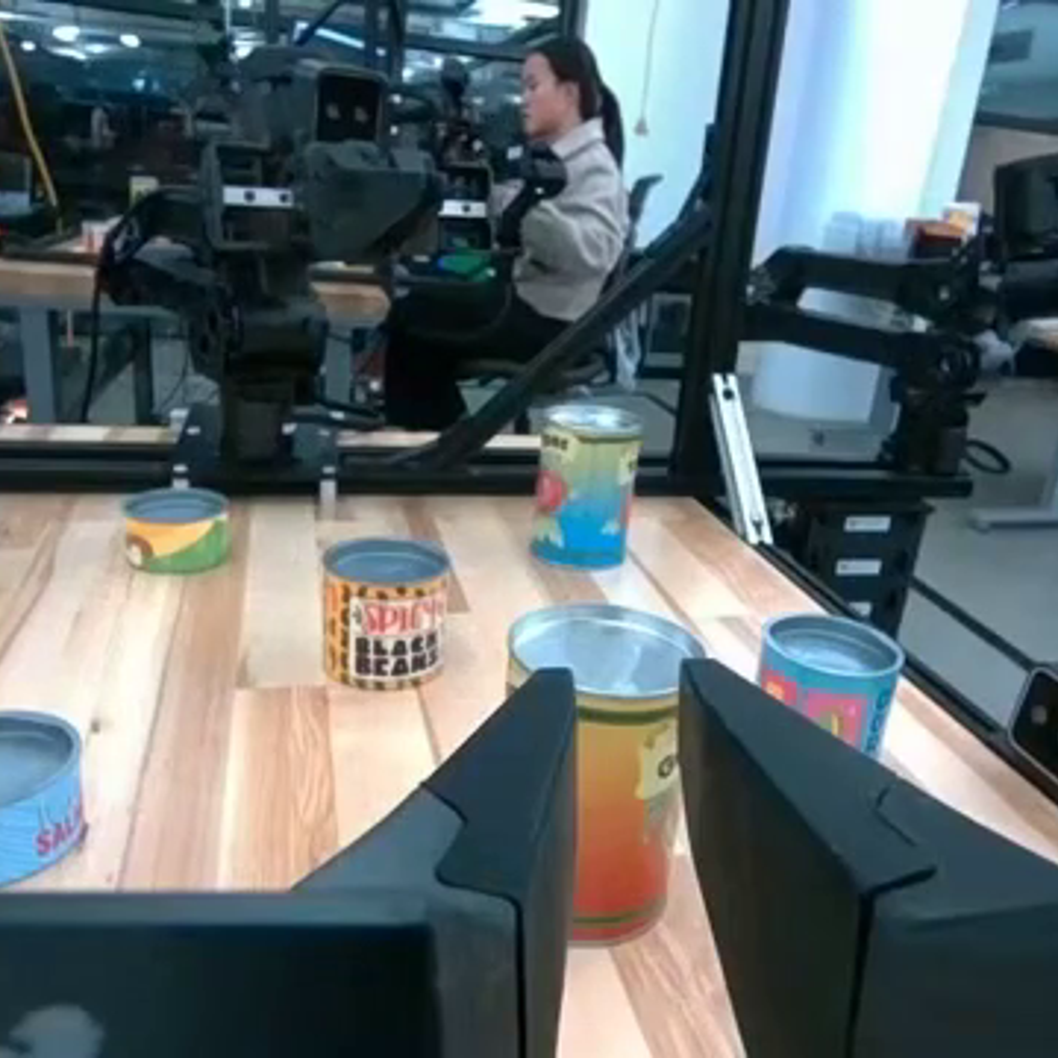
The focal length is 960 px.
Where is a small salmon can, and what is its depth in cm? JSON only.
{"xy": [177, 515], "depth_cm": 59.1}
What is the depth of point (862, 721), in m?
0.424
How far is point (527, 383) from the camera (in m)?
0.795
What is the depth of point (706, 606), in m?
0.624
